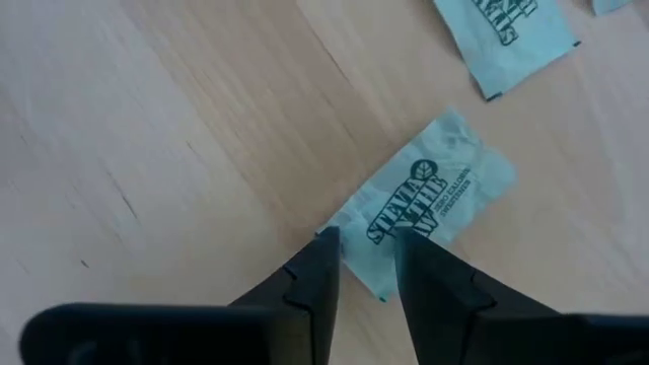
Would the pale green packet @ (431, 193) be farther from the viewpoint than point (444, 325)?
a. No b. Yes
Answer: b
